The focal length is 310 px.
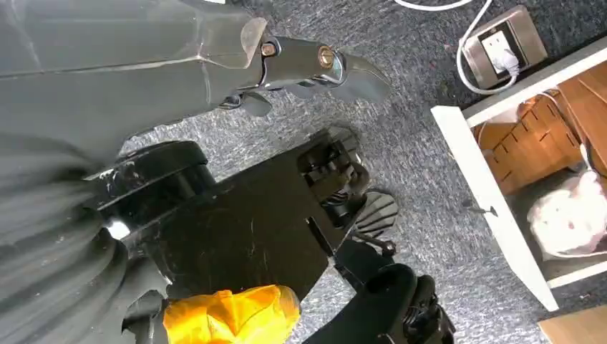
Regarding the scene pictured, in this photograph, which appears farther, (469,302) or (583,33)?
(469,302)

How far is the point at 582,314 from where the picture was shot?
0.677m

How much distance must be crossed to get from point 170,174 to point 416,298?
9.96 inches

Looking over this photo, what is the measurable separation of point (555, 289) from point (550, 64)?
0.495 meters

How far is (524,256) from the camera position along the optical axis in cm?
56.4

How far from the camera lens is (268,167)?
0.227 metres

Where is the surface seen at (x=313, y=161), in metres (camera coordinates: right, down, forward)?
(0.005, -0.011, 0.276)

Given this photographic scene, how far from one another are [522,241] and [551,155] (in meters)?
0.185

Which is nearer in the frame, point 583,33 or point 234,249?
point 234,249

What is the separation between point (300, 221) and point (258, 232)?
40mm

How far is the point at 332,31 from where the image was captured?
64.9 centimetres

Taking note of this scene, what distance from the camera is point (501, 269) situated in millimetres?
701

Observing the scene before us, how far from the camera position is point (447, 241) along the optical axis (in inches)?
27.88

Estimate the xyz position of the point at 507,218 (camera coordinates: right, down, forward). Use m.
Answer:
(0.349, 0.079, 0.530)

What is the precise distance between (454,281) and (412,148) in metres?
0.341

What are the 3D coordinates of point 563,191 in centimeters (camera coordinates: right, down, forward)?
(45.4, 3.2, 53.7)

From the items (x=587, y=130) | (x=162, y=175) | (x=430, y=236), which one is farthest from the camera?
(x=430, y=236)

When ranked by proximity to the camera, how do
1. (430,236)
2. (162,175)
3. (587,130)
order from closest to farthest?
(162,175) < (587,130) < (430,236)

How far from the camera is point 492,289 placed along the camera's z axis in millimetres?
717

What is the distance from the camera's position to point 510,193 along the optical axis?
24.05 inches

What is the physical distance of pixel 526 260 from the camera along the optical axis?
1.860 feet

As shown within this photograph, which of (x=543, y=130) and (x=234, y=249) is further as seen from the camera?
(x=543, y=130)

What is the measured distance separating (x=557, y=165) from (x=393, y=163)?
0.305 meters
